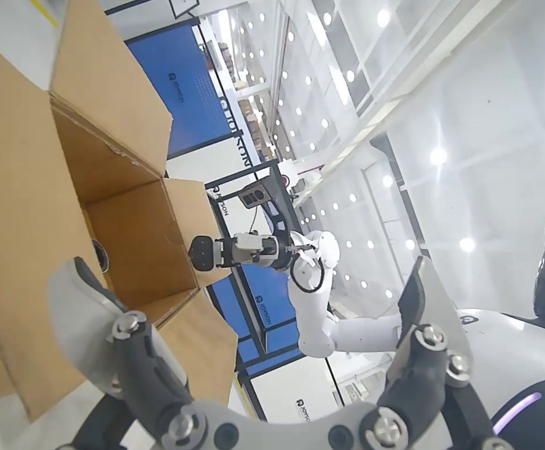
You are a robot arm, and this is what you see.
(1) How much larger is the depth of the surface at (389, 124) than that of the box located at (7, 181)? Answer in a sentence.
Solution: The depth gap between the box located at (7, 181) and the farther surface at (389, 124) is 5.65 meters.
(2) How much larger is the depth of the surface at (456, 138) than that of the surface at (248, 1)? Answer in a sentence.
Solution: The depth gap between the surface at (248, 1) and the farther surface at (456, 138) is 1.21 meters.
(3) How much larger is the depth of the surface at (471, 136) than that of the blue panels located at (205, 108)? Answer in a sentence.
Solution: The depth gap between the blue panels located at (205, 108) and the farther surface at (471, 136) is 1.11 meters.
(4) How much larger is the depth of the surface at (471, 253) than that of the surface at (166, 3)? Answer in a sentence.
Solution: The depth gap between the surface at (166, 3) and the farther surface at (471, 253) is 1.58 meters.
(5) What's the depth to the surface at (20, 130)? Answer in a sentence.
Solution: The camera is separated from the surface at (20, 130) by 0.17 meters.
